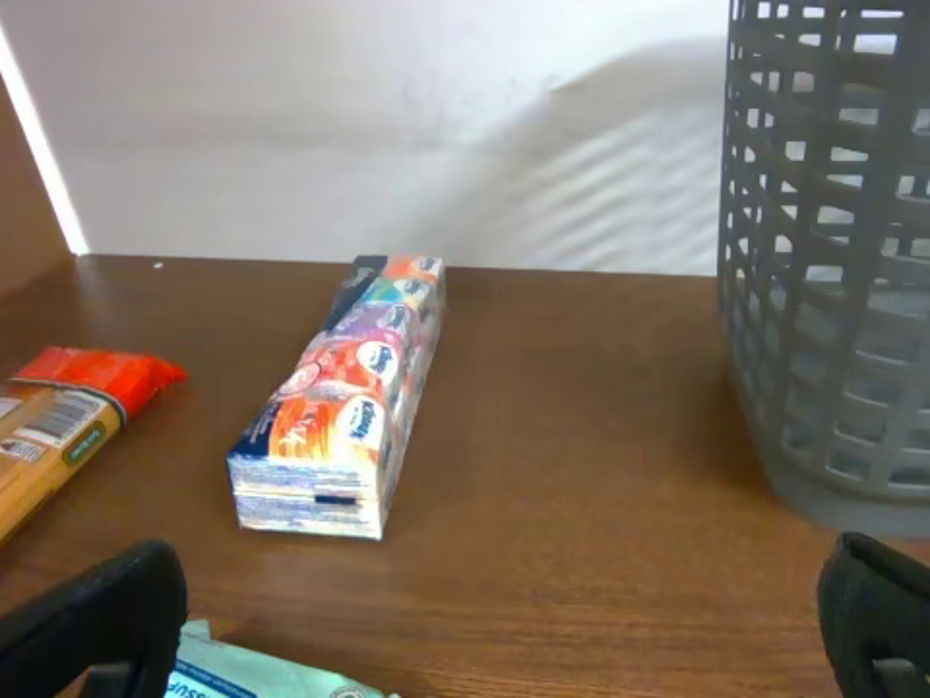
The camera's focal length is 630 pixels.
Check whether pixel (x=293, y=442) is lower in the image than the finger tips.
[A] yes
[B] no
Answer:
B
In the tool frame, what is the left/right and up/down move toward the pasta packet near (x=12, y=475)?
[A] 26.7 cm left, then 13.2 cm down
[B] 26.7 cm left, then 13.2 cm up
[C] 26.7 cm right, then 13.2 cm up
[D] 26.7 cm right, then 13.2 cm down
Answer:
A
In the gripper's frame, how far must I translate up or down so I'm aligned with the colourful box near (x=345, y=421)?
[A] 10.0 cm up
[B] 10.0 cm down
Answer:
B
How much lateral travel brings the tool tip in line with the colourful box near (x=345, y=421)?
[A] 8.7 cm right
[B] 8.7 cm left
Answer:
B
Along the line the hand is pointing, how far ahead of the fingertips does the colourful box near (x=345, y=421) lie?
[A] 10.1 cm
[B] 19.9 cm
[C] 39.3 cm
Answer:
B
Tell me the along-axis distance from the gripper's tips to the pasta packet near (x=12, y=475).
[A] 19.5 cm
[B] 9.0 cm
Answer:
A
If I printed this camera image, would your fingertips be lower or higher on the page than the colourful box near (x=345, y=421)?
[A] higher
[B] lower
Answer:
B
